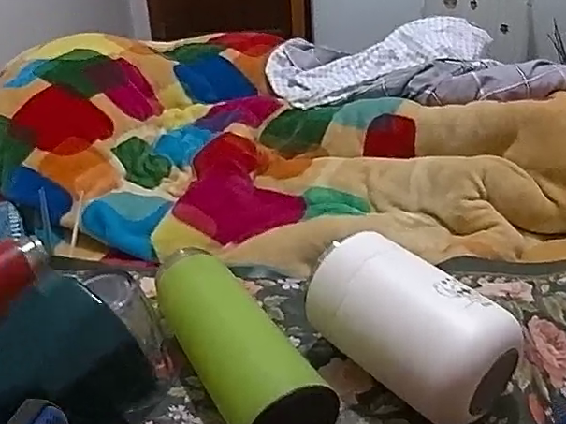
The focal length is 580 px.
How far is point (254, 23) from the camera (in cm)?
282.7
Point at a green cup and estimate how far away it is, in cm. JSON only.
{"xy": [274, 402], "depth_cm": 31.6}
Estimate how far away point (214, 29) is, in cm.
287.8
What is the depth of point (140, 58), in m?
1.083
